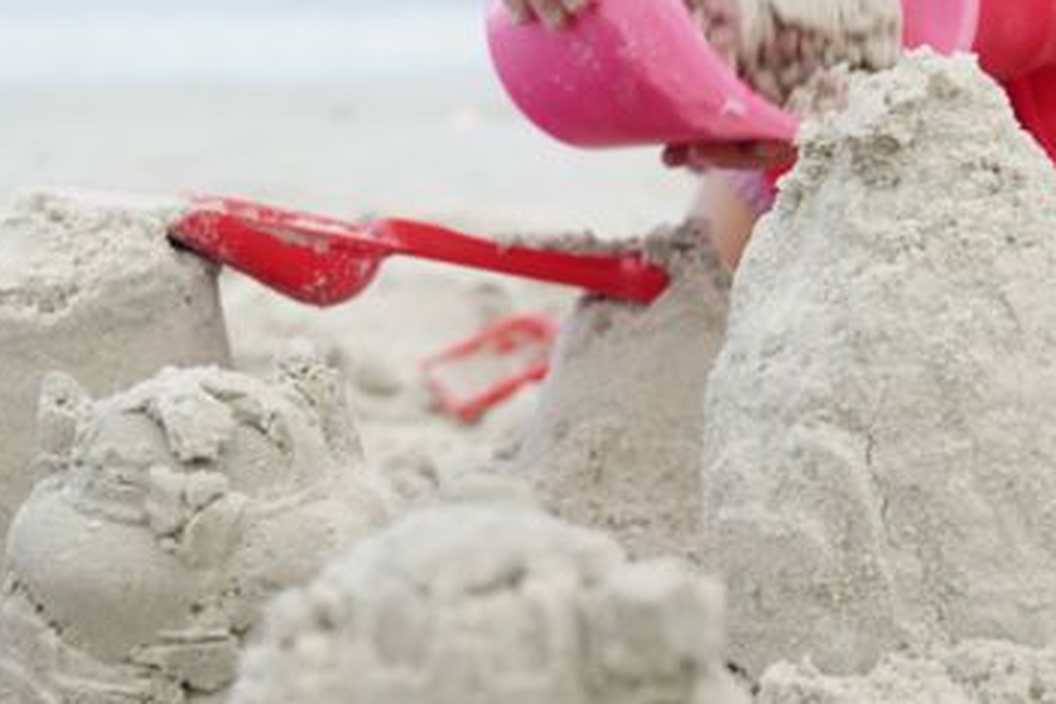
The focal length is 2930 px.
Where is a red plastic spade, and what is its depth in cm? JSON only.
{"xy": [362, 251], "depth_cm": 124.3}
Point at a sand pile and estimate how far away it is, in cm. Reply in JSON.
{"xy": [940, 401], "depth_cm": 97.9}
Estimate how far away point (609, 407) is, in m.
1.231
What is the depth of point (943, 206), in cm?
100.2
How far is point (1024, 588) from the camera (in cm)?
96.6
